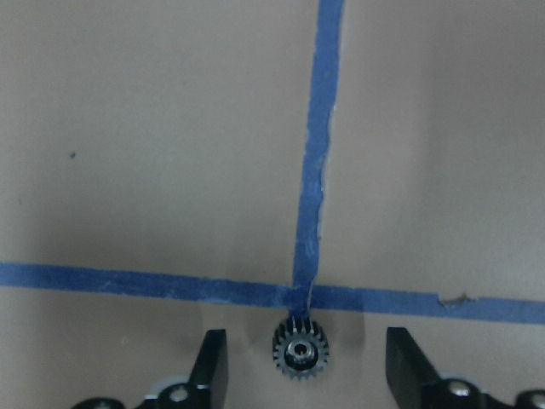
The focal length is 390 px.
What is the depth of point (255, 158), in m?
0.15
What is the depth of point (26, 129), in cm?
15.0
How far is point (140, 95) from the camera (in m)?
0.15
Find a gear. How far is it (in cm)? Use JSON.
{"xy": [300, 341], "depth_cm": 15.2}
